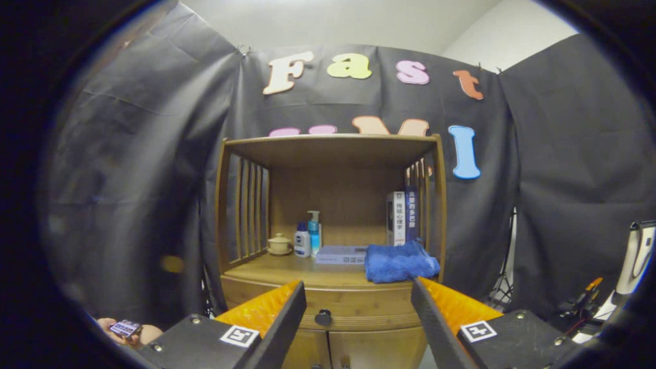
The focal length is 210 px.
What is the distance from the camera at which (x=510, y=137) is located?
0.878m

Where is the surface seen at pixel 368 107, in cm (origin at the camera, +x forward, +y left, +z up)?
(97.3, -18.8, 45.0)

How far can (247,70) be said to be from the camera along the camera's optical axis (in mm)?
1069

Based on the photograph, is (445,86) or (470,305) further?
(445,86)

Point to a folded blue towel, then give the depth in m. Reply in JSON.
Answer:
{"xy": [401, 261], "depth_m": 0.415}

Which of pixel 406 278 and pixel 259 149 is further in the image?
pixel 259 149

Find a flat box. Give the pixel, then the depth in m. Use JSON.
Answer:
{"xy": [341, 255], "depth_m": 0.606}

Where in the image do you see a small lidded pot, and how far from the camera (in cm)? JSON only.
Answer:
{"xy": [279, 244], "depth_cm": 70.4}

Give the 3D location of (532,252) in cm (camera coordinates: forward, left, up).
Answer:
(65.1, -108.9, -39.3)

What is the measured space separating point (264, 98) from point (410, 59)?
3.085 ft

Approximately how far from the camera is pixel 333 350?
1.212 feet

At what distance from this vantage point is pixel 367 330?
369 mm

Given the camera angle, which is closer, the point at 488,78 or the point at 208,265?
the point at 208,265

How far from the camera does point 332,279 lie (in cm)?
46.1

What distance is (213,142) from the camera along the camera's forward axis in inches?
36.92

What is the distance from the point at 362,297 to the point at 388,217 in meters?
0.400

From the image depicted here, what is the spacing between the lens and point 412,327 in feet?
1.173

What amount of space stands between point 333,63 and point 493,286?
182.2cm

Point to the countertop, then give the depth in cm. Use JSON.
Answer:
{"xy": [277, 270], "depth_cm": 52.2}

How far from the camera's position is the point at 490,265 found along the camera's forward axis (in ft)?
2.648

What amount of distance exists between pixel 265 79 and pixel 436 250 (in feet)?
4.201
